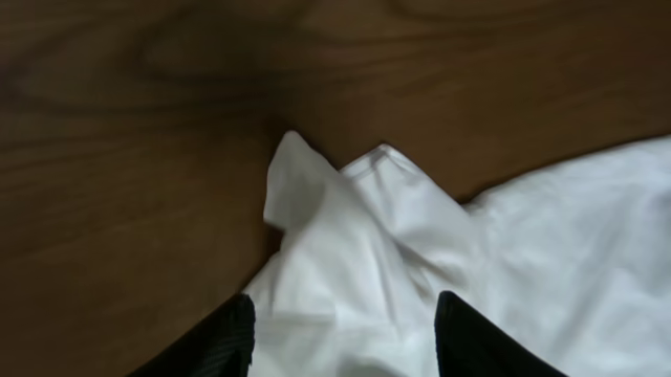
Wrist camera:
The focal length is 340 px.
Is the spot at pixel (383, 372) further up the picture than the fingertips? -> No.
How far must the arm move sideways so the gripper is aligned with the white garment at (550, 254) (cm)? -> Right by 16.7 centimetres.
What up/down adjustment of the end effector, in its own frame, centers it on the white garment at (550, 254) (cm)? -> Down by 9.0 centimetres.
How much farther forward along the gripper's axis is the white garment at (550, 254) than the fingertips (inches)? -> 5.7 inches.
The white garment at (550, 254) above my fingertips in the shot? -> Yes.
